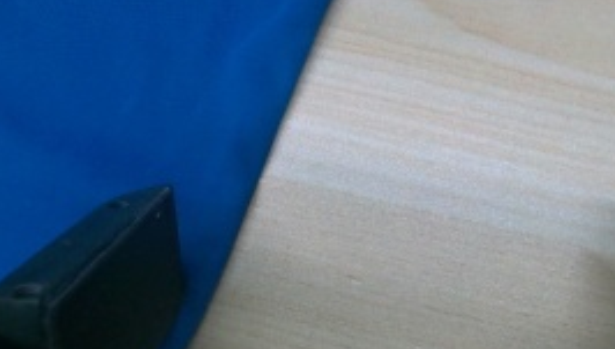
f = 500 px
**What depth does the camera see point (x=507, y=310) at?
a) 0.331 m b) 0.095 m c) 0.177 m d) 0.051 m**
b

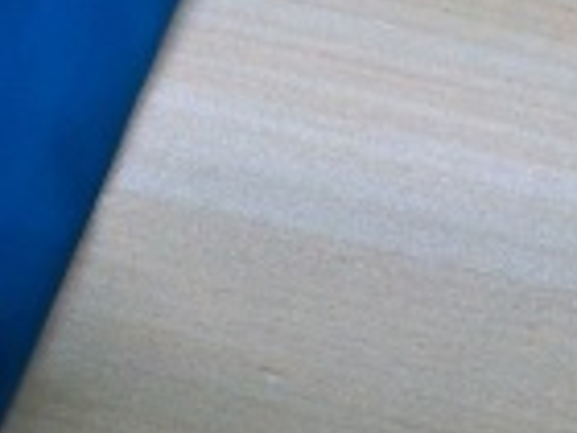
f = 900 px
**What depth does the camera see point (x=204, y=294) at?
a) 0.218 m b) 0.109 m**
b

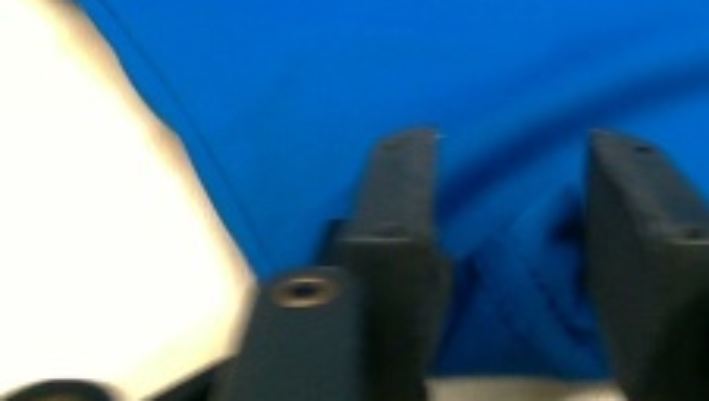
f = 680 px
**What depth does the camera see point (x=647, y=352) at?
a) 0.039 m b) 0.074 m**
b

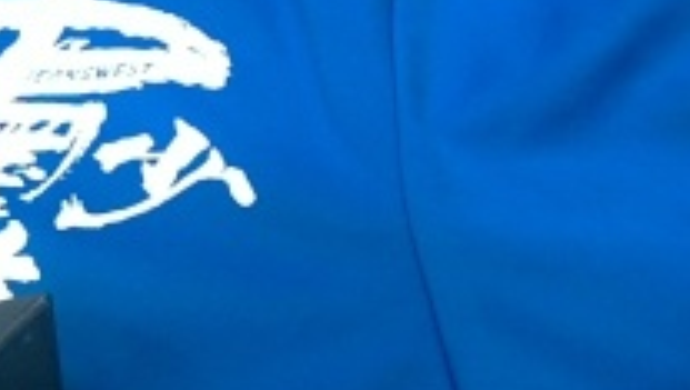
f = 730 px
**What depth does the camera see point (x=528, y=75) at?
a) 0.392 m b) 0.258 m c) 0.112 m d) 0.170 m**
c

